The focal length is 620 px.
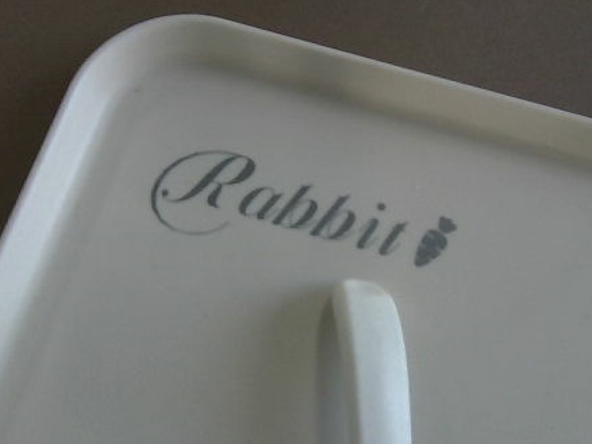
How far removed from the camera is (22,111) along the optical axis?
0.632ft

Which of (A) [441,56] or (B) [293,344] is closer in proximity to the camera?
(B) [293,344]

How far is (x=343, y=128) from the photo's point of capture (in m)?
0.189

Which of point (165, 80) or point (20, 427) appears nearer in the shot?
point (20, 427)

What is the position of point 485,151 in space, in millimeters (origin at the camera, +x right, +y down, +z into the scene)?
(58, -21, 188)

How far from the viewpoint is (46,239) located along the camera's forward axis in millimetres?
176

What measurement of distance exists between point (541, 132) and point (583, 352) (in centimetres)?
6.5

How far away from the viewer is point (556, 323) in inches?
6.86

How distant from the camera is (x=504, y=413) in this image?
0.168 metres

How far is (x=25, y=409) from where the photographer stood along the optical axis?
0.167m

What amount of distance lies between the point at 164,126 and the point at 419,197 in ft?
0.261

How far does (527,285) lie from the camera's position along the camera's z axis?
0.581 feet

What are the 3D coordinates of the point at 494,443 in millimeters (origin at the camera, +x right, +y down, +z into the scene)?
(53, 59, 166)

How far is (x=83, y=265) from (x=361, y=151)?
86 millimetres

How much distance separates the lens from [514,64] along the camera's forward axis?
0.199m

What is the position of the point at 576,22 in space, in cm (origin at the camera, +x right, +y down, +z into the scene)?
(9.4, -6.7, 20.3)

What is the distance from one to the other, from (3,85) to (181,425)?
116 millimetres

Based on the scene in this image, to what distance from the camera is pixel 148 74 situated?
19.0 cm

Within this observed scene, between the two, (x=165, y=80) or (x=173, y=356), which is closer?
(x=173, y=356)

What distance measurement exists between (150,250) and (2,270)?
3.8 cm
